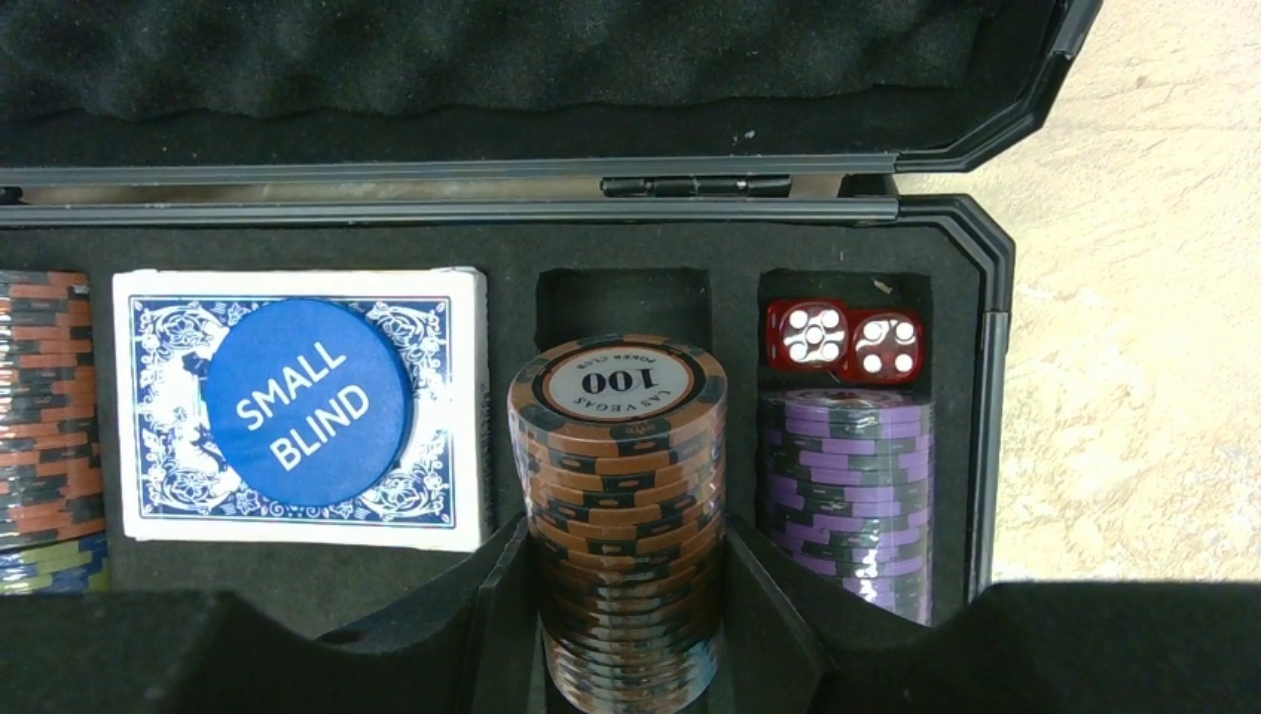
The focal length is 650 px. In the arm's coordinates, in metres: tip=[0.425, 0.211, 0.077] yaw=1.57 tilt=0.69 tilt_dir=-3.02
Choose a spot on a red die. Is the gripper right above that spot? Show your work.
Red die: at (808, 327)
Spot straight below the gripper: (631, 524)
Error right in the image ≈ 0.042 m
Error up in the image ≈ 0.044 m
Image right, in the arm's axes = (cos(yaw), sin(yaw)) = (cos(1.57), sin(1.57)) = (0.001, 1.000)
Image up, in the arm's axes = (-sin(yaw), cos(yaw)) = (-1.000, 0.001)
Move = error right × image right + error up × image up = 0.042 × (0.001, 1.000) + 0.044 × (-1.000, 0.001) = (-0.044, 0.042) m
New position = tip + move = (0.425, 0.211) + (-0.044, 0.042) = (0.381, 0.253) m
Distance to move = √((-0.044)² + 0.042²) = 0.061 m
Lined up (within 0.02 m)? 0.061 ≥ 0.02, so no
